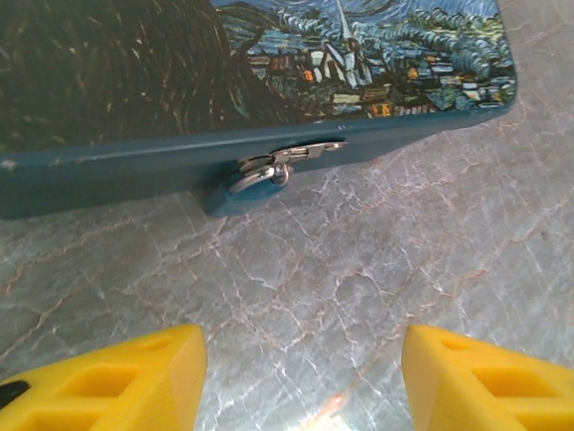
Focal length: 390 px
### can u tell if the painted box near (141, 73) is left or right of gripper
left

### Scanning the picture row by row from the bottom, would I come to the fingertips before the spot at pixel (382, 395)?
no

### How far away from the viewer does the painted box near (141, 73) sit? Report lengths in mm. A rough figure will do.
75

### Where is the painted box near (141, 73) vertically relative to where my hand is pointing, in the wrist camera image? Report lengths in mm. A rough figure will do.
61 up

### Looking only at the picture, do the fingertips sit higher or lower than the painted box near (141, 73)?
lower

